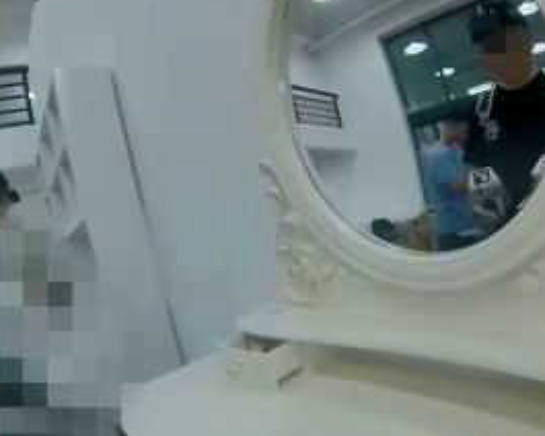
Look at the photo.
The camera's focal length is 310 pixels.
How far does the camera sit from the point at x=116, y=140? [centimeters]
Around 120.6 centimeters.
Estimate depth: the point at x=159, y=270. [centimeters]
Around 121.9 centimeters.
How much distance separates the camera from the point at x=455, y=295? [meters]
Around 0.444 meters.
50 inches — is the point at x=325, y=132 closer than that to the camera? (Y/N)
Y.
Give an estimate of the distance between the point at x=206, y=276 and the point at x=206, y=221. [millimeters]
Around 186 millimeters.
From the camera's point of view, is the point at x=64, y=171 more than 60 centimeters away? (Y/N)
Y.
